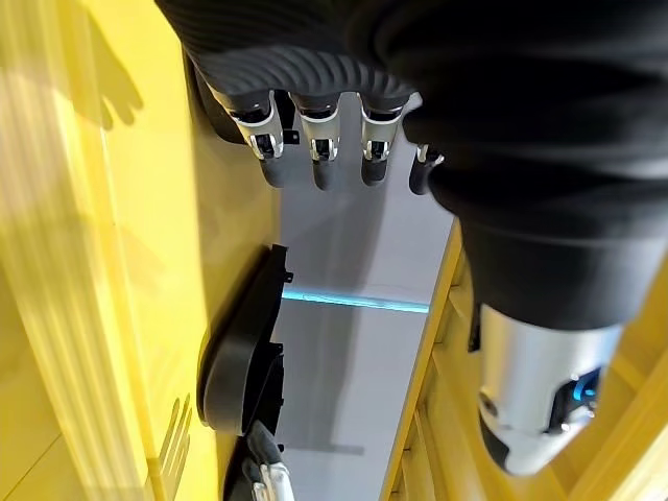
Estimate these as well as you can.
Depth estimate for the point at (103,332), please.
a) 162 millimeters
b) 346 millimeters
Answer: a
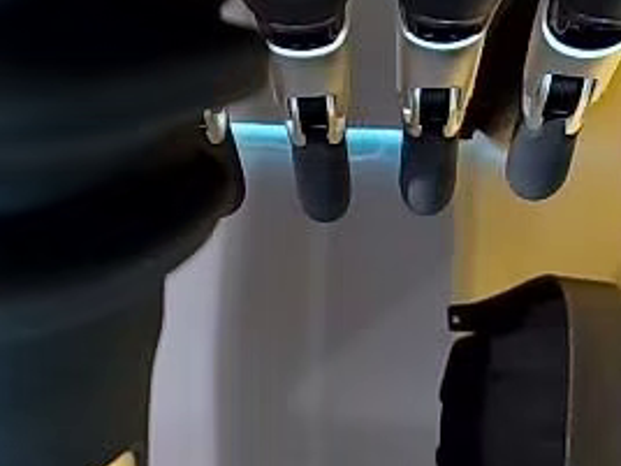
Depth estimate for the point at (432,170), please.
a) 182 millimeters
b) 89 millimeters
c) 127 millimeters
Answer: a
